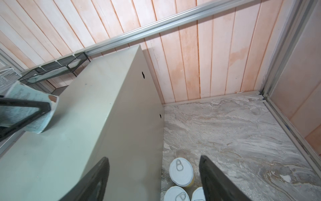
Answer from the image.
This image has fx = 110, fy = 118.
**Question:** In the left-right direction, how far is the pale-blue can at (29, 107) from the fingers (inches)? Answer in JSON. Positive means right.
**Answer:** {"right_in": -8.5}

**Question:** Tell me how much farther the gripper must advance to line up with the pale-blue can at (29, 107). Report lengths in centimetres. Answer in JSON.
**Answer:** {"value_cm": 11.1}

